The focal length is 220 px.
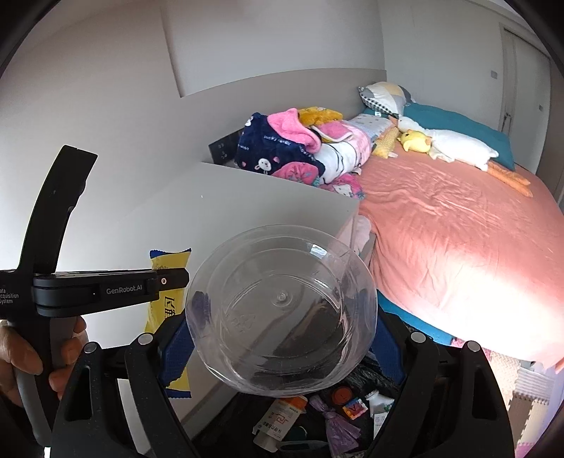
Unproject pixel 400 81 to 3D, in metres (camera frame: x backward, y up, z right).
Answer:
(-1.828, 1.892, 1.447)

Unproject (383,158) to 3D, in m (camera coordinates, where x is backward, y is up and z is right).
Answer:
(-1.041, 0.433, 0.556)

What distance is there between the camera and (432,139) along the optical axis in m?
1.039

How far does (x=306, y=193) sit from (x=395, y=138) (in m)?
1.195

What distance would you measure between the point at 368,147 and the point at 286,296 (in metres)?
0.996

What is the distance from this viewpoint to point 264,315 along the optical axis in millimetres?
114

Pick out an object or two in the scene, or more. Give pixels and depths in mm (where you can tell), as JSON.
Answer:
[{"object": "clear plastic jar", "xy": [282, 317]}, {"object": "pink sheet", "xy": [458, 239], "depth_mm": 607}]

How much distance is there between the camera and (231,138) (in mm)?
664

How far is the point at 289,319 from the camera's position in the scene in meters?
0.112

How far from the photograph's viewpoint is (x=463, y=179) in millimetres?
847

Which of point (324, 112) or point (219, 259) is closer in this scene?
point (219, 259)

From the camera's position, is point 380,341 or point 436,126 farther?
point 436,126

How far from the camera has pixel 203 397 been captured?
17.6 cm

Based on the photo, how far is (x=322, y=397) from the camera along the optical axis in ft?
1.195

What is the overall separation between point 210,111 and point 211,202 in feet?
1.149

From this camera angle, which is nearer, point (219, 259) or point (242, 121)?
point (219, 259)

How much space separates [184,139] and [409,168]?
1041 mm

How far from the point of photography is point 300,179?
1.735 ft
